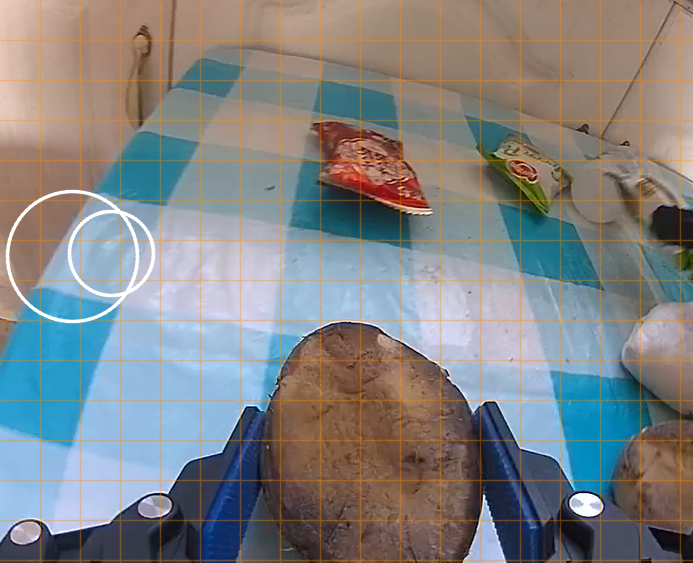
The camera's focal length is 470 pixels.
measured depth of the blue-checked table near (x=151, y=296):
16.1 centimetres
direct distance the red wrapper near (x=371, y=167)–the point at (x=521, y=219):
9.6 centimetres
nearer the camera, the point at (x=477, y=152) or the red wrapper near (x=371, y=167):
the red wrapper near (x=371, y=167)
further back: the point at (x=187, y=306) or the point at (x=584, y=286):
the point at (x=584, y=286)
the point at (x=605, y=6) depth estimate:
29.2 centimetres
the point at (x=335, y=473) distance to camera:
10.0 centimetres
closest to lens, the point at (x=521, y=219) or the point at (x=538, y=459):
the point at (x=538, y=459)
